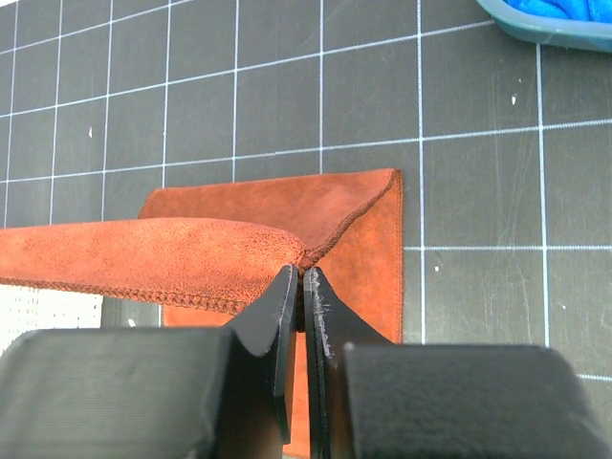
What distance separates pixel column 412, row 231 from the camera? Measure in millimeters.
369 mm

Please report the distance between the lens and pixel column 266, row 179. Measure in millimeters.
428 mm

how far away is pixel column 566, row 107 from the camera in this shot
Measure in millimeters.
329 mm

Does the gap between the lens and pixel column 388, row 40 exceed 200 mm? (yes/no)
yes

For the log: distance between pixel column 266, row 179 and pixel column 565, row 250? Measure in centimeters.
30.1 cm

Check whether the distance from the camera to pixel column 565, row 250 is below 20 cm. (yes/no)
no

